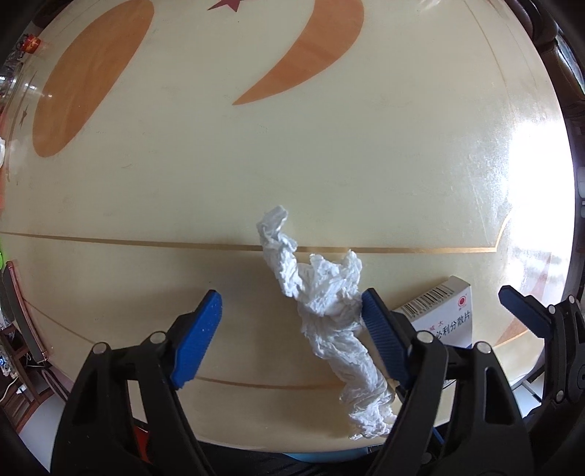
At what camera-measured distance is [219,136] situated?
0.112m

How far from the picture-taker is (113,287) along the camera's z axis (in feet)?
0.409

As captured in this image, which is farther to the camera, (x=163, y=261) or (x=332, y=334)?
(x=163, y=261)

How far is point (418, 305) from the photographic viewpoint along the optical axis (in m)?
0.113

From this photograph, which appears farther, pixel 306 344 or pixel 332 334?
pixel 306 344

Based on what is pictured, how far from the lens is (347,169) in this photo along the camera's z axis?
0.376ft

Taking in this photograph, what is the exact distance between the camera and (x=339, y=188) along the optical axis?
0.380 ft

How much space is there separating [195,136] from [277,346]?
0.442ft

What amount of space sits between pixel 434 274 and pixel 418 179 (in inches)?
2.41

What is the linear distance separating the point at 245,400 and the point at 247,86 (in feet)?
0.704

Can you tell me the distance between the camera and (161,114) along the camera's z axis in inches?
4.30

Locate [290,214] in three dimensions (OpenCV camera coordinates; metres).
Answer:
(-0.001, -0.011, 0.118)

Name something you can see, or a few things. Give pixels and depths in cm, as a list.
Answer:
- table (292, 164): 11.4 cm

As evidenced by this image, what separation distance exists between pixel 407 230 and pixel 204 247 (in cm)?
11.6

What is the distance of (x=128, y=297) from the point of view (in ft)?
0.411

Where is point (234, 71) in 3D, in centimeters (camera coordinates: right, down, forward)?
(-3.5, -9.9, 10.6)

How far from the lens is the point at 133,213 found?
11.8 centimetres
